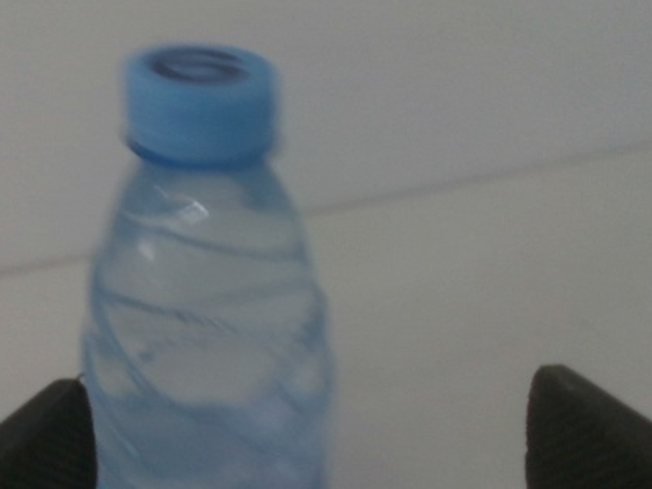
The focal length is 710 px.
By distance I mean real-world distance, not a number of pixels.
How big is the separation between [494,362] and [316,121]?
0.545 ft

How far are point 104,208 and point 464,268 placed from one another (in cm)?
19.3

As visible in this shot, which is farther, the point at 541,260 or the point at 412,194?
the point at 412,194

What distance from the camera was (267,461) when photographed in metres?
0.267

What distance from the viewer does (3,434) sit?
3.65 inches

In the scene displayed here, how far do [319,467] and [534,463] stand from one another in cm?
16.2

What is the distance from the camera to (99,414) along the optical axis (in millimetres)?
278

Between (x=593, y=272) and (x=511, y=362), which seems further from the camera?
(x=593, y=272)

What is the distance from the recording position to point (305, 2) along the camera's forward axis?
358mm

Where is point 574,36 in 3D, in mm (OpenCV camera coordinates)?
(155, -130, 456)

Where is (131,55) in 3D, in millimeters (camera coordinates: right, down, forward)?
(-92, -89, 332)

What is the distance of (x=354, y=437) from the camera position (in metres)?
0.280

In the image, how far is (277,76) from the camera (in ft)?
1.224

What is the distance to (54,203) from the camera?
35.7 centimetres

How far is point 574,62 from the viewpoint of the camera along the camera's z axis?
1.537 feet

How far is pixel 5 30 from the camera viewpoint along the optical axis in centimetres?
30.1

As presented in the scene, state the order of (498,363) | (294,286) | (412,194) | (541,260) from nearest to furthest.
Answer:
(498,363)
(294,286)
(541,260)
(412,194)

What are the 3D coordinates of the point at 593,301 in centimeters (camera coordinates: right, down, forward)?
(13.5, 2.9, 36.7)

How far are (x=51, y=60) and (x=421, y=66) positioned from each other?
0.205 m

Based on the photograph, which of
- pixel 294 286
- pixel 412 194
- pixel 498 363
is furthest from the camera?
pixel 412 194

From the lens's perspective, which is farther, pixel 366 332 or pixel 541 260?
pixel 541 260

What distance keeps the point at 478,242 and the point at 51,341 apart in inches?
9.12

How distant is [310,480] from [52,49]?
0.707ft
